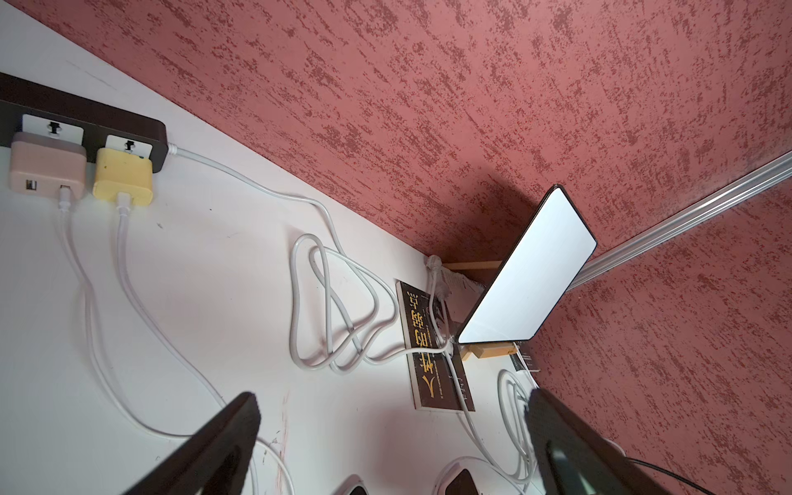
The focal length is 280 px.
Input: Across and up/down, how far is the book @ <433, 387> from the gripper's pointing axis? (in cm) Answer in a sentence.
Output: The in-plane displacement from the gripper axis to the book @ <433, 387> amounts to 6 centimetres right and 30 centimetres down.
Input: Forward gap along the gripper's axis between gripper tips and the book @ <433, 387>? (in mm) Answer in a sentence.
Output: The remaining forward travel before the fingers are even with the book @ <433, 387> is 238 millimetres.
